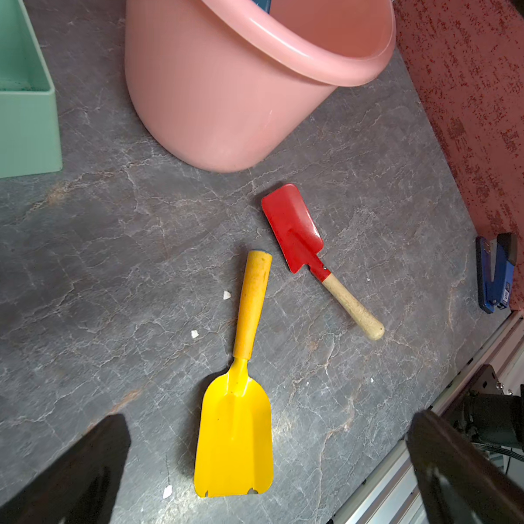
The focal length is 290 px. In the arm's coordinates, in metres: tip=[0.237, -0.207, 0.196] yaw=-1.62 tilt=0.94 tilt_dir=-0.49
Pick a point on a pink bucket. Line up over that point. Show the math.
Pink bucket: pixel (232, 71)
Going straight down, the gripper lands at: (155, 395)
Offset right in the image: about -0.002 m
Offset up in the image: about 0.193 m
Image right, in the arm's axes = (cos(yaw), sin(yaw)) = (cos(-1.62), sin(-1.62)) = (-0.049, -0.999)
Image up, in the arm's axes = (-sin(yaw), cos(yaw)) = (0.999, -0.049)
Move = offset right * image right + offset up * image up = -0.002 * (-0.049, -0.999) + 0.193 * (0.999, -0.049) = (0.193, -0.007) m
Target = tip + move = (0.237, -0.207) + (0.193, -0.007) = (0.430, -0.214) m
Distance to move = sqrt(0.193^2 + (-0.007)^2) = 0.193 m
Lined up before the move (within 0.02 m)? 0.193 >= 0.02, so no
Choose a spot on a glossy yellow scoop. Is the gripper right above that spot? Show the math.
Glossy yellow scoop: pixel (235, 426)
Going straight down, the gripper lands at: (155, 395)
Offset right in the image: about 0.071 m
Offset up in the image: about -0.026 m
Image right, in the arm's axes = (cos(yaw), sin(yaw)) = (cos(-1.62), sin(-1.62)) = (-0.049, -0.999)
Image up, in the arm's axes = (-sin(yaw), cos(yaw)) = (0.999, -0.049)
Move = offset right * image right + offset up * image up = 0.071 * (-0.049, -0.999) + (-0.026) * (0.999, -0.049) = (-0.029, -0.070) m
Target = tip + move = (0.237, -0.207) + (-0.029, -0.070) = (0.208, -0.277) m
Distance to move = sqrt((-0.029)^2 + (-0.070)^2) = 0.076 m
Lined up (within 0.02 m)? 0.076 >= 0.02, so no
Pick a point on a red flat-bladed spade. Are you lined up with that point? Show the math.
Red flat-bladed spade: pixel (285, 208)
Going straight down, the gripper lands at: (155, 395)
Offset right in the image: about 0.125 m
Offset up in the image: about 0.194 m
Image right, in the arm's axes = (cos(yaw), sin(yaw)) = (cos(-1.62), sin(-1.62)) = (-0.049, -0.999)
Image up, in the arm's axes = (-sin(yaw), cos(yaw)) = (0.999, -0.049)
Move = offset right * image right + offset up * image up = 0.125 * (-0.049, -0.999) + 0.194 * (0.999, -0.049) = (0.188, -0.134) m
Target = tip + move = (0.237, -0.207) + (0.188, -0.134) = (0.425, -0.341) m
Distance to move = sqrt(0.188^2 + (-0.134)^2) = 0.231 m
Lined up (within 0.02 m)? 0.231 >= 0.02, so no
